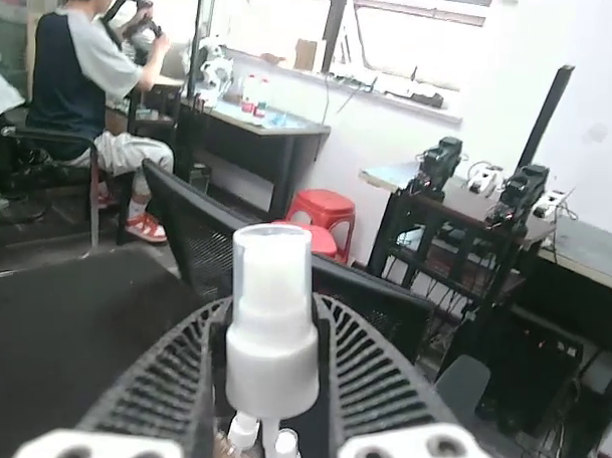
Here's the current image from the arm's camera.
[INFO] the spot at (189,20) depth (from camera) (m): 2.5
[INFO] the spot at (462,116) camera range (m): 1.9
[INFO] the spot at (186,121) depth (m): 2.3
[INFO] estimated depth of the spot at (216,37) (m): 2.6
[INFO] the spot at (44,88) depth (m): 1.6
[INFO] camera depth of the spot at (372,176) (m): 1.5
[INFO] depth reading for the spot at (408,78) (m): 2.1
